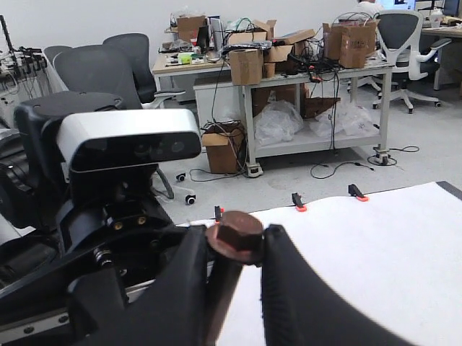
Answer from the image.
> Grasp planning: width of the box at (246, 61)?
A: 0.11 m B: 0.33 m C: 0.19 m
C
> depth from camera for the box at (246, 61)
A: 2.10 m B: 4.08 m C: 1.08 m
A
